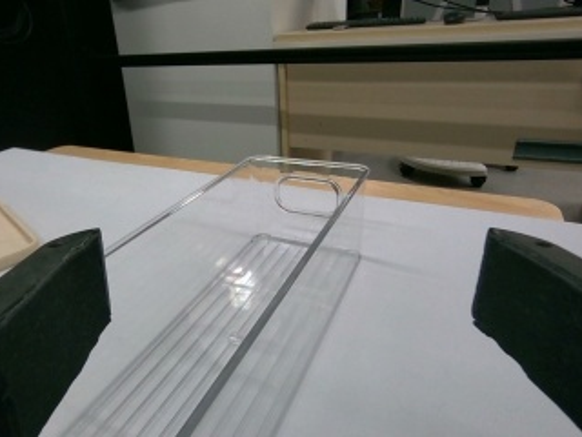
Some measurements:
Q1. How much distance lies between the spot at pixel (160, 128) and the spot at pixel (330, 115), point to point?
A: 0.82 meters
B: 0.46 meters
A1. A

Q2. Does the camera see the spot at pixel (557, 259) from a shorter distance than the spot at pixel (330, 115)?
A: Yes
B: No
A2. A

Q3. What's the range from the camera to the spot at pixel (355, 122)?
A: 0.42 meters
B: 1.48 meters
C: 0.22 meters
D: 0.79 meters
A3. B

Q4. How far back from the lens is the spot at pixel (160, 128)?
A: 1.25 meters
B: 0.86 meters
C: 1.81 meters
A4. C

Q5. Check if the spot at pixel (139, 26) is closer to camera than the spot at pixel (393, 82).
A: No
B: Yes
A5. A

Q6. Estimate how far from the lens the spot at pixel (499, 279) is.
A: 0.19 meters
B: 0.09 meters
A6. B

Q7. Not the pixel distance, the real one: how far is the spot at pixel (557, 259) from the spot at pixel (393, 82)?
A: 2.57 meters
B: 4.73 meters
C: 1.39 meters
A7. C

Q8. How far is it from the spot at pixel (499, 279) over to the spot at pixel (355, 122)?
A: 2.64 meters
B: 0.80 meters
C: 1.45 meters
A8. C

